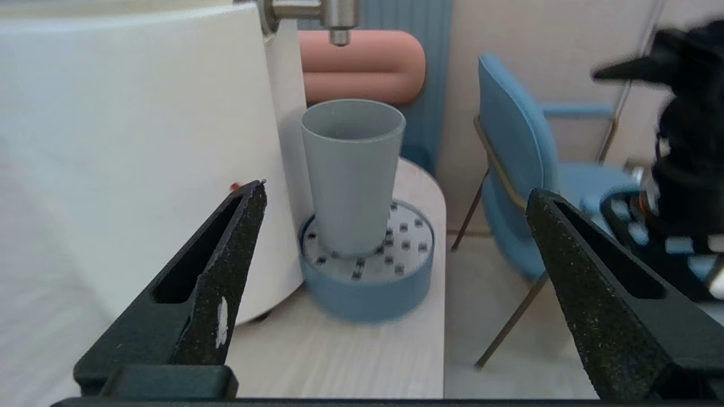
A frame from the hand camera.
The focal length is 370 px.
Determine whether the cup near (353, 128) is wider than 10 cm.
No
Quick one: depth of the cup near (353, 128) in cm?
32.0
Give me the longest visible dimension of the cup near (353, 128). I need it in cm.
13.4
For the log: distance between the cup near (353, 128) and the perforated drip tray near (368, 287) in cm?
13.6
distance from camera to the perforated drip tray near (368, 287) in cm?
30.0
